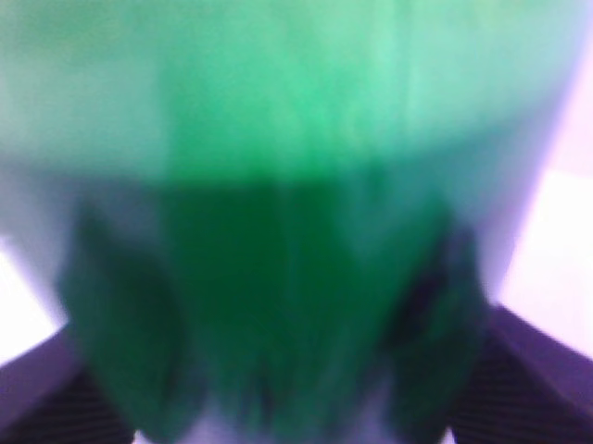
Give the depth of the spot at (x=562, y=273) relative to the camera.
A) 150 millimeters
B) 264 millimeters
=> A
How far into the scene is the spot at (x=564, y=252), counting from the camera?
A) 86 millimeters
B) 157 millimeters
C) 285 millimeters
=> B
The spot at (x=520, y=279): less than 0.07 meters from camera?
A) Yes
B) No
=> B
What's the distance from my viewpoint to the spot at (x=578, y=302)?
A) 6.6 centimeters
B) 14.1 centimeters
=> B
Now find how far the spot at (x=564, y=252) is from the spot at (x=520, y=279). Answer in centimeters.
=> 2.2 centimeters
